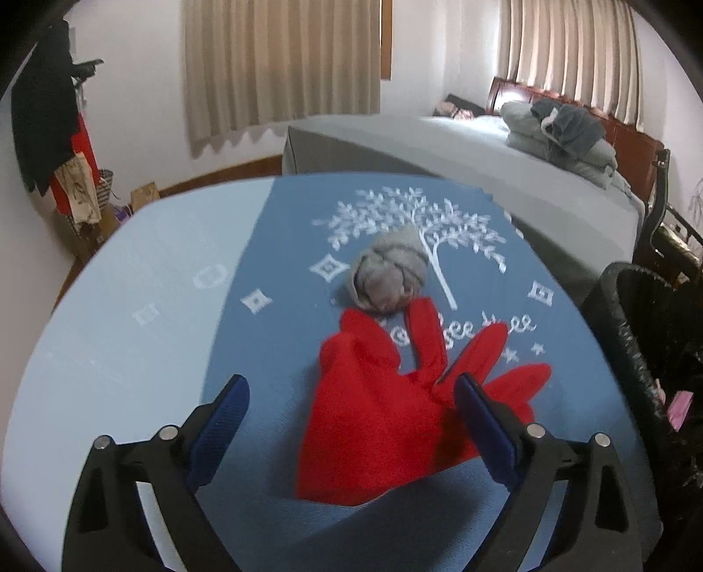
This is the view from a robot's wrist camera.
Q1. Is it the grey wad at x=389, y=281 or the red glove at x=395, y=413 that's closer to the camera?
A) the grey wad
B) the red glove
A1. B

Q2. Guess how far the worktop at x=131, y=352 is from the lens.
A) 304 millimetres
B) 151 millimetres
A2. B

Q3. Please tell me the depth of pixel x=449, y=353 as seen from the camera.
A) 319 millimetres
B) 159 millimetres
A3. B

